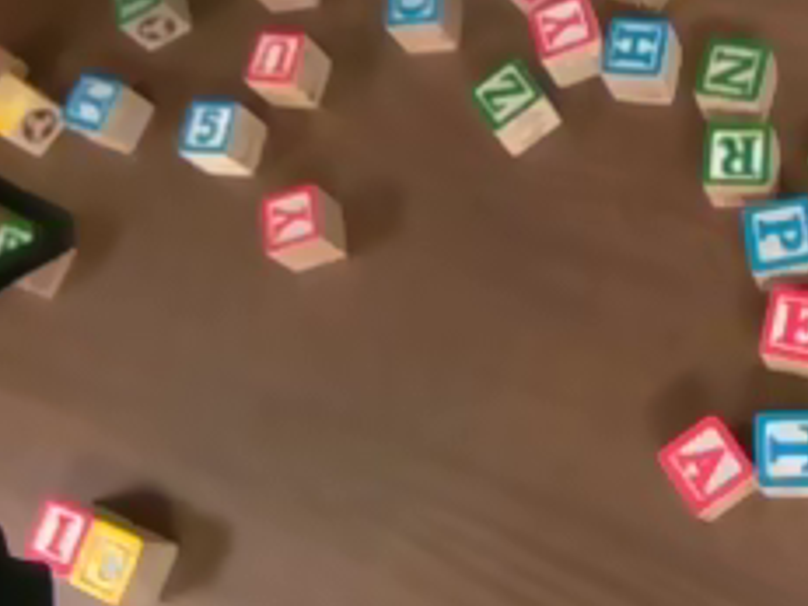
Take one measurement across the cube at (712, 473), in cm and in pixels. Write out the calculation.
Real span ≈ 3.4 cm
Opposite edges: (685, 433), (734, 506)
Span in the image = √((734 − 685)² + (506 − 433)²) = 88 px
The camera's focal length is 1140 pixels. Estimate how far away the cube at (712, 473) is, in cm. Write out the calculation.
Depth = focal length × real span / span in the image = 1140 × 3.4 / 88 = 44.0 cm
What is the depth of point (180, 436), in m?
0.565
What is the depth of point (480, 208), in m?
0.567
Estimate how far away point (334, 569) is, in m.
0.520
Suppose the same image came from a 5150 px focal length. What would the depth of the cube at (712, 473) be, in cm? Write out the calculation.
Depth = focal length × real span / span in the image = 5150 × 3.4 / 88 = 199.0 cm
